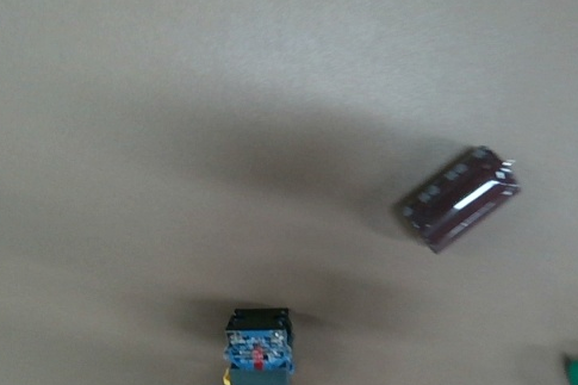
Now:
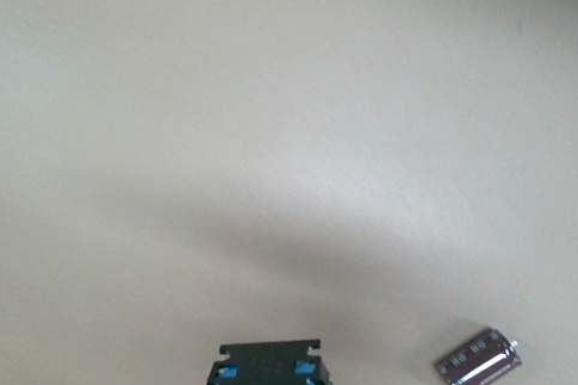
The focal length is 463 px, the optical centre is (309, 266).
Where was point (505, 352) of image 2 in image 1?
[497, 176]
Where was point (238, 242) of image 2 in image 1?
[91, 50]
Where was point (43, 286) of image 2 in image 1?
out of view
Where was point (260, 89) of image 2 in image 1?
out of view
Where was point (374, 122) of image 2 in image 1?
out of view
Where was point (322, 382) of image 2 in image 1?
on the gripper
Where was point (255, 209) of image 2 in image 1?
out of view
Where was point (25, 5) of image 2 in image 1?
out of view
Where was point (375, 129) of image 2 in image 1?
out of view
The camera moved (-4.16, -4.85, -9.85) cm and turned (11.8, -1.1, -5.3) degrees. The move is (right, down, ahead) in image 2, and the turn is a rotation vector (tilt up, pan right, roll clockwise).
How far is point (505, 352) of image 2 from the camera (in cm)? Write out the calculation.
Match in image 1: (497, 176)
Lens distortion: small
Without the rotation = (497, 176) rotated by (-11.8, 1.1, 5.3) degrees = (508, 290)
Disparity in y = 290 - 352 = -62 px
Pixels from centre = 290 - 266 = 24 px
Depth = (focal length × move down - pixels from centre × move ahead) / disparity = (463 × (-4.85) - 24 × (-9.85)) / (-62) = (-2245.55 - (-236.4)) / (-62) = -2009.15 / (-62) = 32.4 cm
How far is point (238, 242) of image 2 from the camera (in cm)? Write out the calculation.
Match in image 1: (91, 50)
Lens distortion: small
Without the rotation = (91, 50) rotated by (-11.8, 1.1, 5.3) degrees = (132, 142)
Disparity in x = 132 - 238 = -106 px
Pixels from centre = 132 - 309 = -177 px
Depth = (focal length × move right - pixels from centre × move ahead) / disparity = (463 × (-4.16) - (-177) × (-9.85)) / (-106) = (-1926.08 - 1743.45) / (-106) = -3669.53 / (-106) = 34.6 cm
